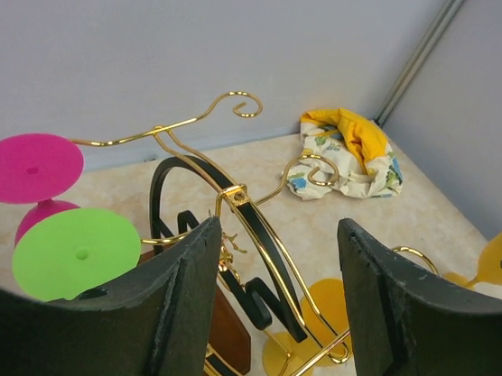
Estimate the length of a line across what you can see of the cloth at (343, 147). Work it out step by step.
Real size ≈ 19.0 cm
Edges: (342, 108), (345, 194)
Size in pixels = sqrt((345 - 342)^2 + (194 - 108)^2) = 86 px
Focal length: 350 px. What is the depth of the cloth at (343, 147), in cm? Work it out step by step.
Depth = focal length * real size / size in pixels = 350 * 19.0 / 86 = 77.3 cm
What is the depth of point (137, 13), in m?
0.48
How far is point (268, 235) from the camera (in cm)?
25.8
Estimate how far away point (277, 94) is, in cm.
74.7
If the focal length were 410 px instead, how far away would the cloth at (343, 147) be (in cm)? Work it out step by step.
Depth = focal length * real size / size in pixels = 410 * 19.0 / 86 = 90.6 cm
